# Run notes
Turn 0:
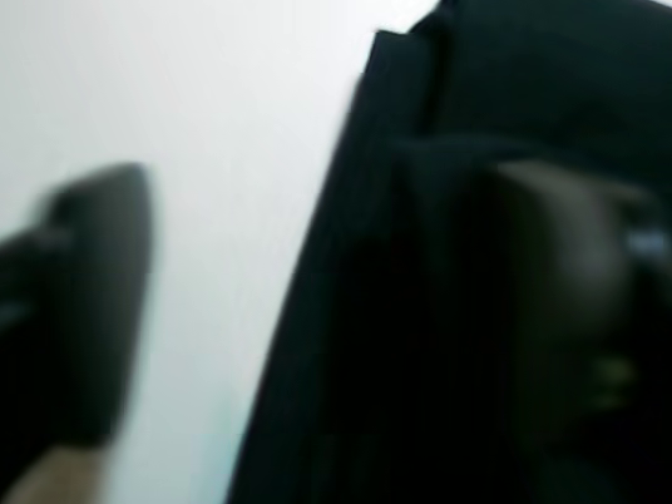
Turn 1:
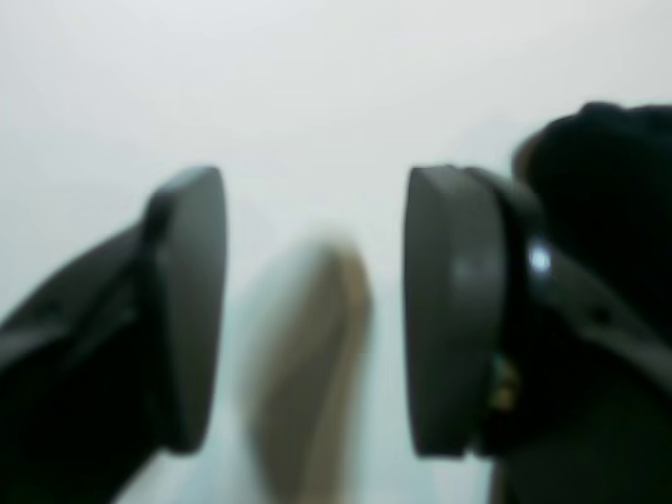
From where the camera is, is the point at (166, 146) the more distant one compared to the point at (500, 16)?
No
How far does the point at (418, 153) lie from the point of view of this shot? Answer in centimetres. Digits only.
15.3
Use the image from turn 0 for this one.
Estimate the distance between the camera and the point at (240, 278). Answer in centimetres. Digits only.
18.0
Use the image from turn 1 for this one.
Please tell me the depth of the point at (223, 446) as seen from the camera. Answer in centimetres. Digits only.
14.7
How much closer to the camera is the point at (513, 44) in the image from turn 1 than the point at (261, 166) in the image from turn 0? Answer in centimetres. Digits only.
2.9
